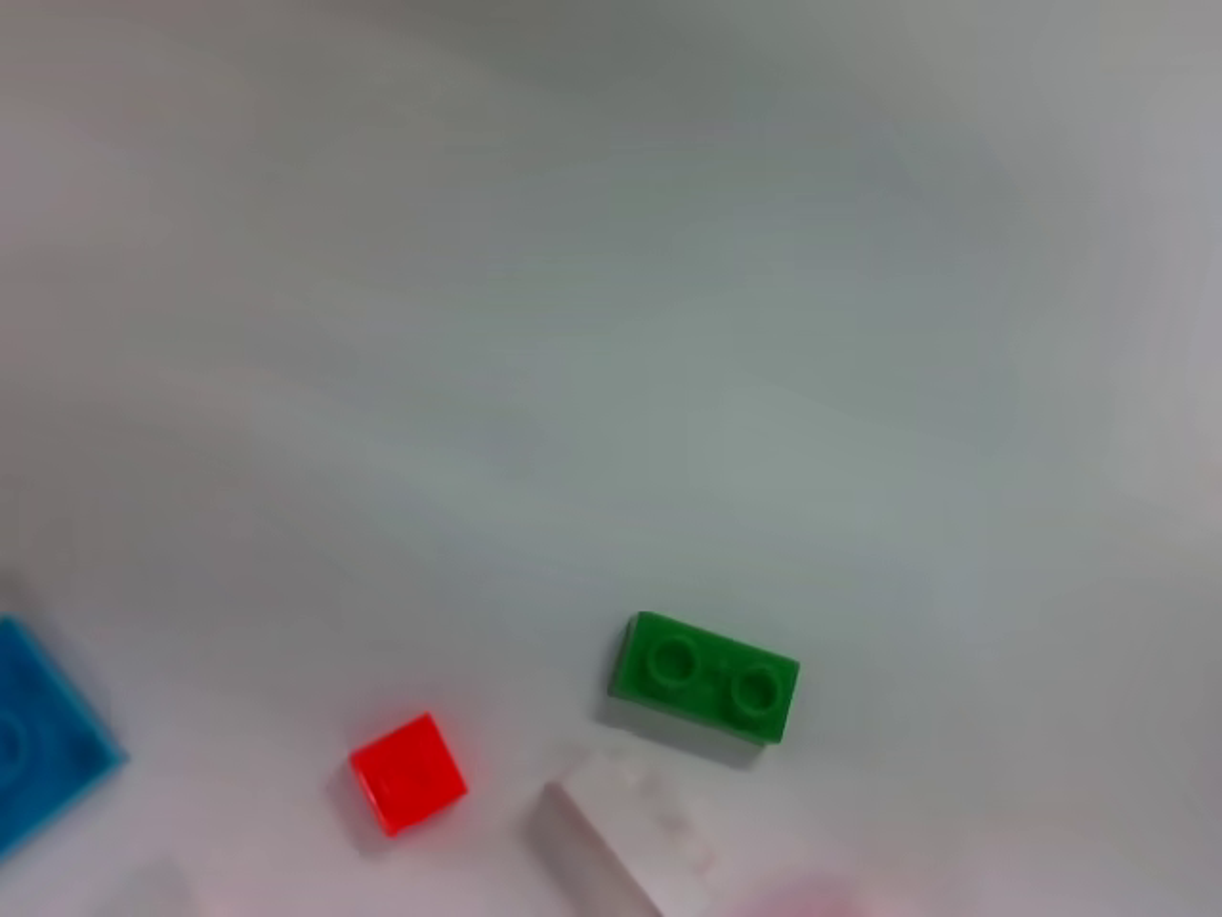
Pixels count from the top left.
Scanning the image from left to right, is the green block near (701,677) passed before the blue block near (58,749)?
no

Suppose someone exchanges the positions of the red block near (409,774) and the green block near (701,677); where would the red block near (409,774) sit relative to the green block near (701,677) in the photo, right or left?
right

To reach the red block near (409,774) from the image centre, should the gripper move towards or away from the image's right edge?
away from

